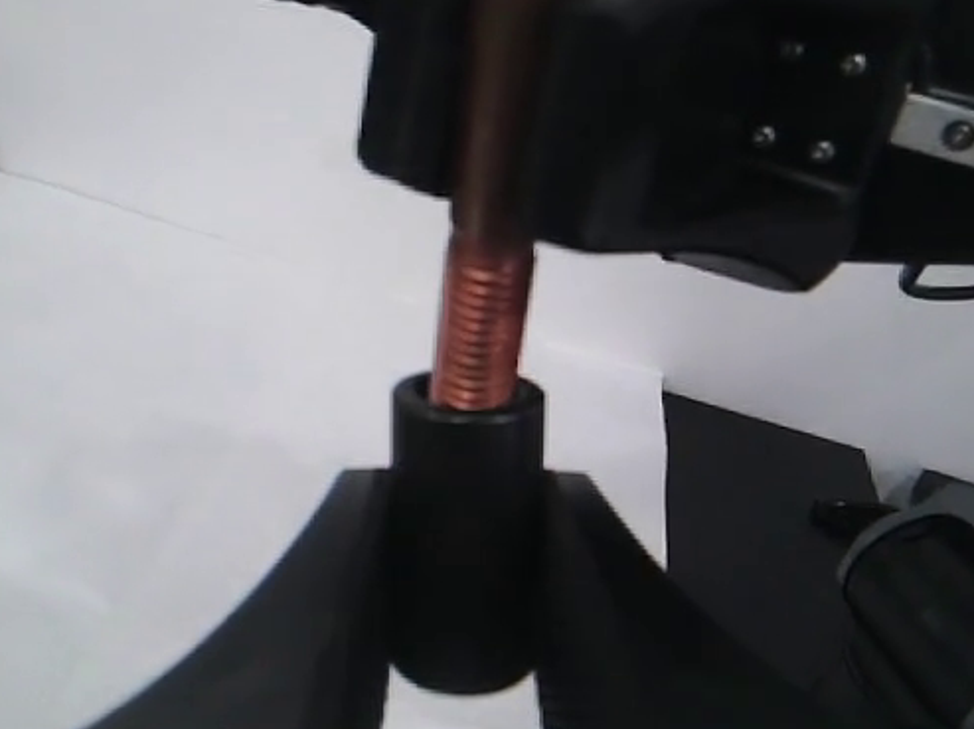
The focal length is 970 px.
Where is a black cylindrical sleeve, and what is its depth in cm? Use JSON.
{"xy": [467, 528], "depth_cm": 10.4}
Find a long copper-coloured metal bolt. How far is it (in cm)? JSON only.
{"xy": [488, 299], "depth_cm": 10.3}
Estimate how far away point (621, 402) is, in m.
0.736
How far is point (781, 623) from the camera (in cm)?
61.7
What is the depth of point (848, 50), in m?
0.127
